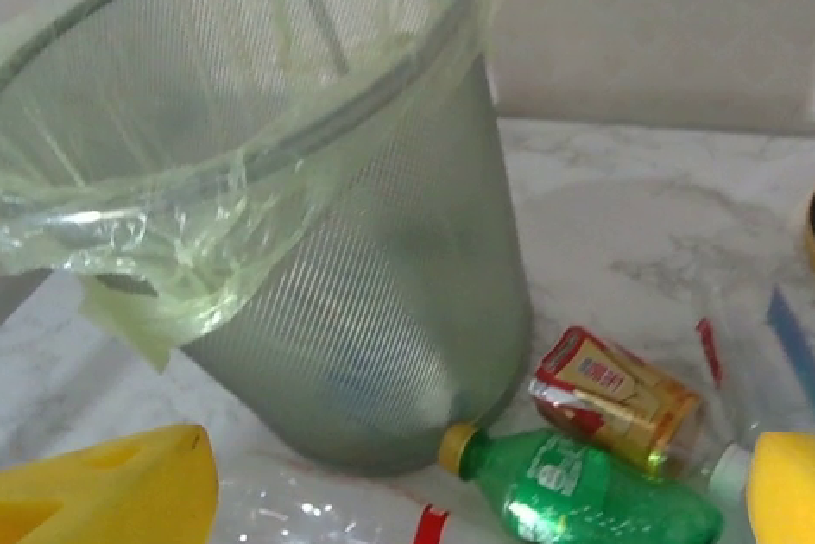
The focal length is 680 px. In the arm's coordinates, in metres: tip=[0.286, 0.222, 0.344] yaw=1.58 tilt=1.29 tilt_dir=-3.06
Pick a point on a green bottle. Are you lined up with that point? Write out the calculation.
Green bottle: at (591, 494)
Where the gripper would land, going straight down: below the picture
Gap right in the picture ≈ -0.006 m
Gap up in the picture ≈ 0.118 m
Picture right, in the arm's axes = (cos(yaw), sin(yaw)) = (cos(1.58), sin(1.58)) = (-0.009, 1.000)
Picture up, in the arm's axes = (-sin(yaw), cos(yaw)) = (-1.000, -0.009)
Move = gap right · picture right + gap up · picture up = -0.006 · (-0.009, 1.000) + 0.118 · (-1.000, -0.009) = (-0.118, -0.007) m
Target = tip + move = (0.286, 0.222) + (-0.118, -0.007) = (0.168, 0.215) m
Length of the move = √((-0.118)² + (-0.007)²) = 0.118 m
Lined up (within 0.02 m)? 0.118 ≥ 0.02, so no
